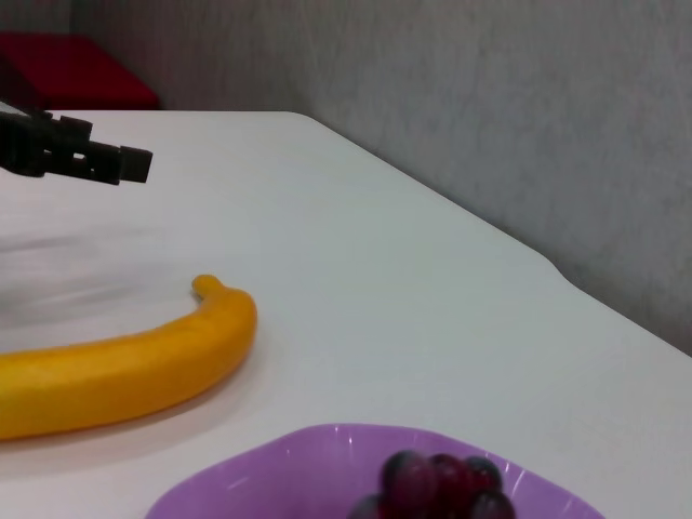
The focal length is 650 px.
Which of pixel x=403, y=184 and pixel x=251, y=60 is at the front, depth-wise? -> pixel x=403, y=184
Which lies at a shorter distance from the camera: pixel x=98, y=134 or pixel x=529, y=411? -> pixel x=529, y=411
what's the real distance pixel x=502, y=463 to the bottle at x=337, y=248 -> no bottle in view
